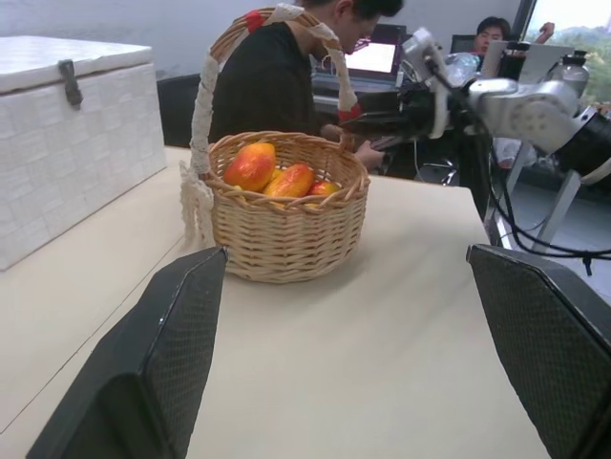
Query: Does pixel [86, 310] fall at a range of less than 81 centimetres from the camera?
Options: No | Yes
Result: Yes
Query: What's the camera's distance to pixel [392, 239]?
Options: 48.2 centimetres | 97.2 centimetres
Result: 48.2 centimetres
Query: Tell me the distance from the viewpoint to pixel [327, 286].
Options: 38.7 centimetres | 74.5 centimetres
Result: 38.7 centimetres
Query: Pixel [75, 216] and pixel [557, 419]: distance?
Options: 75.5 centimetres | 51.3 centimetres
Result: 51.3 centimetres
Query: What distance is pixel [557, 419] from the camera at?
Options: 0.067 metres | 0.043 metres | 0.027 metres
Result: 0.067 metres
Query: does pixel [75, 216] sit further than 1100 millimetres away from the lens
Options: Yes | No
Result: No
